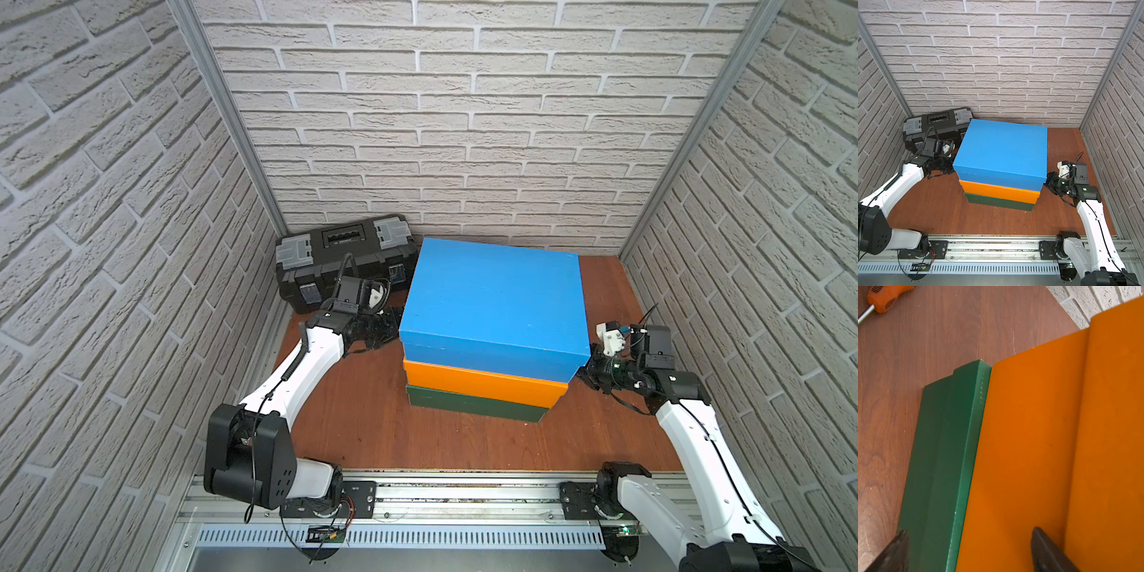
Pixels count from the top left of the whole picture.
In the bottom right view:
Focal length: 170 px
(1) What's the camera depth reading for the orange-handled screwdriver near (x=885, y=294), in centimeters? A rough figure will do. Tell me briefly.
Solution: Roughly 17 centimetres from the viewpoint.
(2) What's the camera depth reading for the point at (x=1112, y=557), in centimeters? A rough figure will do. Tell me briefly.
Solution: Roughly 8 centimetres from the viewpoint.
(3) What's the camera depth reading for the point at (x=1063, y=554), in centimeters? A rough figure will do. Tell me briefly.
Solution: Roughly 8 centimetres from the viewpoint.
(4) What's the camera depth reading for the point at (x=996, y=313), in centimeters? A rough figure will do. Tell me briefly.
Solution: Roughly 33 centimetres from the viewpoint.
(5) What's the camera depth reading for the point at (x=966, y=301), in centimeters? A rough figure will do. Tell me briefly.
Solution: Roughly 28 centimetres from the viewpoint.
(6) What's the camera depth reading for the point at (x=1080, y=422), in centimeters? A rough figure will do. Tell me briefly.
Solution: Roughly 10 centimetres from the viewpoint.
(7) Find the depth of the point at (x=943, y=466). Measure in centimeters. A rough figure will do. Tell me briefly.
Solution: Around 16 centimetres.
